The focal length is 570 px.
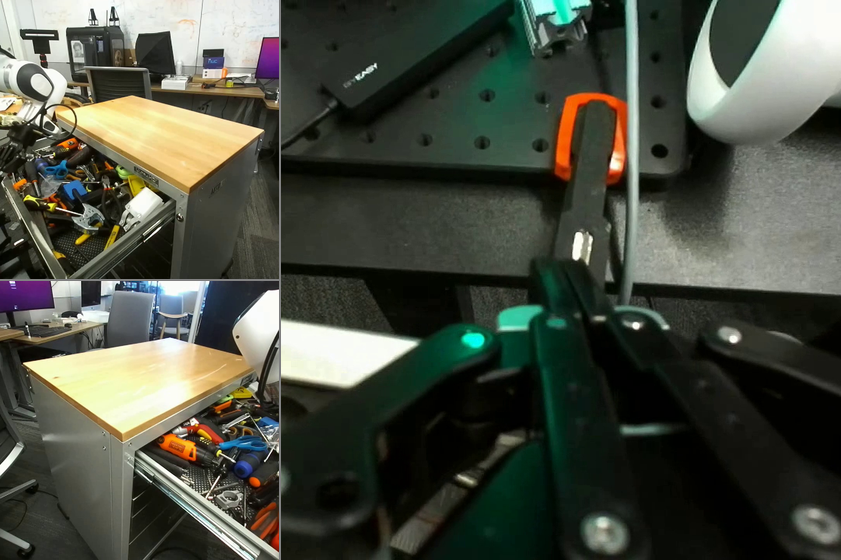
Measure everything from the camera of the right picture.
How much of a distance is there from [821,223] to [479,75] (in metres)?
0.17

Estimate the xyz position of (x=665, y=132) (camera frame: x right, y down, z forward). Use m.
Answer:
(0.046, -0.066, 0.266)

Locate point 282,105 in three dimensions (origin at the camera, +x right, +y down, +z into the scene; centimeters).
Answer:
(-13.5, -8.5, 26.1)

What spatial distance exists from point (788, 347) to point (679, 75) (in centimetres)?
19.2

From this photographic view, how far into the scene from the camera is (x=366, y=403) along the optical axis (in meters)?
0.09

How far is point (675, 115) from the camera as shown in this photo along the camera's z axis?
26.8 cm

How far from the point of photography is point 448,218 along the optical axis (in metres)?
0.26

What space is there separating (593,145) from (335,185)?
0.13 m

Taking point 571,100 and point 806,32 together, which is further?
point 571,100

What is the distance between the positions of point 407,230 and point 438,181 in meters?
0.03

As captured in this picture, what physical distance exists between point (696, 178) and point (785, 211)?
4.2cm

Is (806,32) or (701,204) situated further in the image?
(701,204)

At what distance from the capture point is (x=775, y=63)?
0.654ft

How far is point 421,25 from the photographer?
0.26 m

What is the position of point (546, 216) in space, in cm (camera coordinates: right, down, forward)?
(-0.8, -2.9, 26.5)

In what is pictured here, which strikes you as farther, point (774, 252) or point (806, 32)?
point (774, 252)

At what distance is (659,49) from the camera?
27.8cm

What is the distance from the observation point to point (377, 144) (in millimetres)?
260

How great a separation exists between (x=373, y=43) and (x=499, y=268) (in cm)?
12.4

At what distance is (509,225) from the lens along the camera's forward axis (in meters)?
0.26

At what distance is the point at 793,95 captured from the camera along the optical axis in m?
0.21
